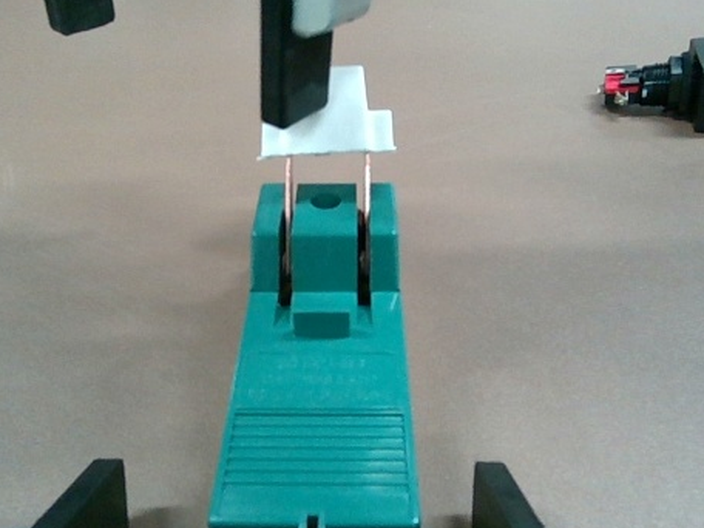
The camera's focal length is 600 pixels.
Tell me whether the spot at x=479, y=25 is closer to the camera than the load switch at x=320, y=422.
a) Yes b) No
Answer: b)
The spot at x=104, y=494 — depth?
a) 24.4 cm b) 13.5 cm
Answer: b)
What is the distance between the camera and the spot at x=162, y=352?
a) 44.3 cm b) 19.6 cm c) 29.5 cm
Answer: b)
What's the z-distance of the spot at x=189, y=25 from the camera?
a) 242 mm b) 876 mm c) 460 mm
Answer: c)
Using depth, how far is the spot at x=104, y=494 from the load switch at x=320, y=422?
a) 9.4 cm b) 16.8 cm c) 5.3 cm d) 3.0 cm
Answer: c)
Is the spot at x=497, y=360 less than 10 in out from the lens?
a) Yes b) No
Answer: a)
